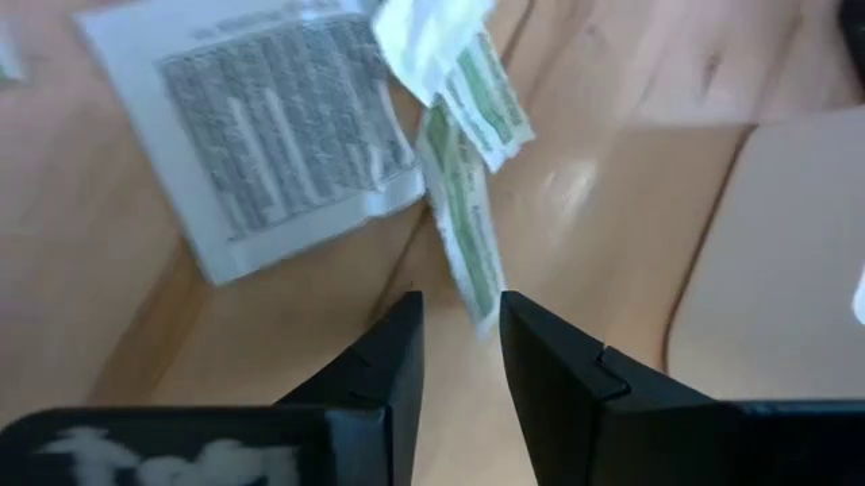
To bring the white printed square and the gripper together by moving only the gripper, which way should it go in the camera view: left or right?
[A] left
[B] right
A

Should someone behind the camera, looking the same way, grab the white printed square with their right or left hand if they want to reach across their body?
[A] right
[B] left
A

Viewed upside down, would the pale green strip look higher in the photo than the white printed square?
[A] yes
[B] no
A

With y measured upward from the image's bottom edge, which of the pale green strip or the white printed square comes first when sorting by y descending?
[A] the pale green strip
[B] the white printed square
B

